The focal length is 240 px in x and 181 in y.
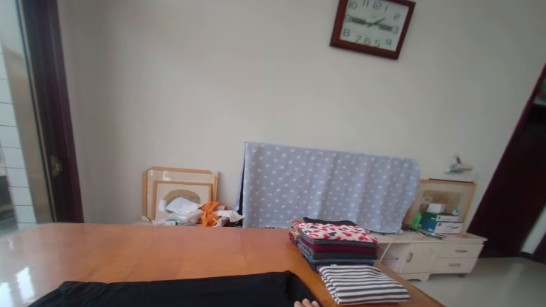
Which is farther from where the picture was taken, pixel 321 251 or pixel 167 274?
pixel 321 251

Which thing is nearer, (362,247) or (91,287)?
(91,287)

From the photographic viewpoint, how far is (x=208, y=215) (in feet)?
4.744

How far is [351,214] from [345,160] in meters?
0.542

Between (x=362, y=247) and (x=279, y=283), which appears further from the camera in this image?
(x=362, y=247)

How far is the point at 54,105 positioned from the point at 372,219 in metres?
2.158

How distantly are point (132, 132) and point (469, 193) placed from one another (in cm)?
309.4

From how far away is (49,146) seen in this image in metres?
1.293

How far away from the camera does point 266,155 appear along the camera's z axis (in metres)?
1.522

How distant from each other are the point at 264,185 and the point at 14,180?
4.718 feet

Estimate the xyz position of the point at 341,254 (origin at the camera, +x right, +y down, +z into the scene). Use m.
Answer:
(0.195, 0.368, 0.599)

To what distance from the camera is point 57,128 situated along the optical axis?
131.0 centimetres

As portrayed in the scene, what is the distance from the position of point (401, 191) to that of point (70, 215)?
90.00 inches

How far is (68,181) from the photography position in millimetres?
1342

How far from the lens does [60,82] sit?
1.316 metres

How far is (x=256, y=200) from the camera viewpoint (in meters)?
1.515

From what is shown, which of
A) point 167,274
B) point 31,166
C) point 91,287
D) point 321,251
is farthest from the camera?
point 31,166

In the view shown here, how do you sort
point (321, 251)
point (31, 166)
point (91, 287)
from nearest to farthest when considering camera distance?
1. point (91, 287)
2. point (321, 251)
3. point (31, 166)

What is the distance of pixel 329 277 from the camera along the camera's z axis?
496 millimetres

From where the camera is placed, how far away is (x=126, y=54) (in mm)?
1676

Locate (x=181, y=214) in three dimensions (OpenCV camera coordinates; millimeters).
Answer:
(-595, 519, 1464)

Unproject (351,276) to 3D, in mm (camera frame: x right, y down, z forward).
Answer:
(197, 393, 507)

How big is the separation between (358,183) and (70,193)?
1849 mm
